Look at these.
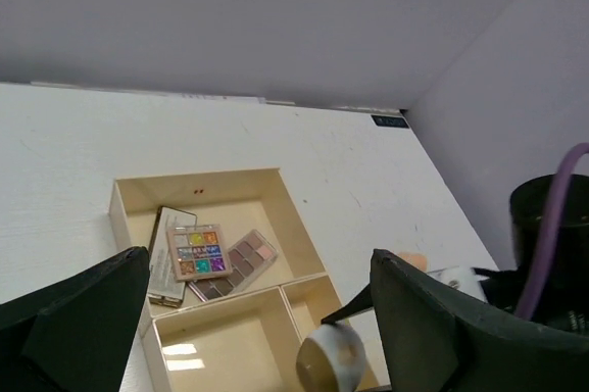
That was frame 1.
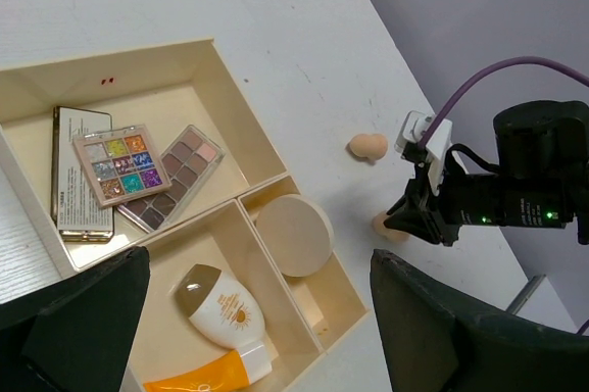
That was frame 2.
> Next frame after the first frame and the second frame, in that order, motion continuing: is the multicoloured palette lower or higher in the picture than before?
higher
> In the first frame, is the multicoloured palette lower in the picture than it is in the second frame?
yes
